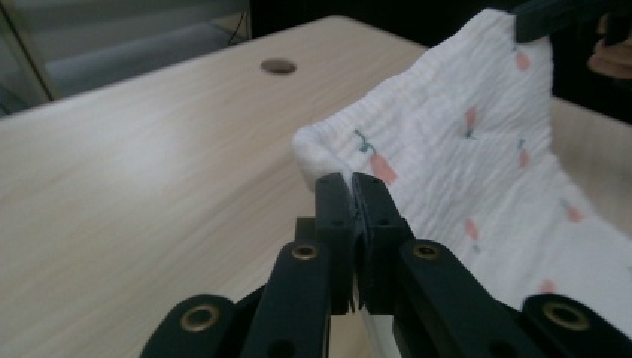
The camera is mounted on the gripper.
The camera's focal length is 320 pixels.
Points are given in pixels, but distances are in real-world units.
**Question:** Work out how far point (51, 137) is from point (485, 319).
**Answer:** I get 0.357 meters.

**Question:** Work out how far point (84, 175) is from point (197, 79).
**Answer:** I get 0.177 meters.

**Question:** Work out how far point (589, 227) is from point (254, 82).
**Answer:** I get 0.367 meters.

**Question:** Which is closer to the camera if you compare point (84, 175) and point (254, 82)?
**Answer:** Closer: point (84, 175)

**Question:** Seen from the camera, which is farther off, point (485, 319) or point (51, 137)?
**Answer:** Probably point (51, 137).

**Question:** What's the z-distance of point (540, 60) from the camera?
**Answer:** Point (540, 60) sits about 0.251 meters away.

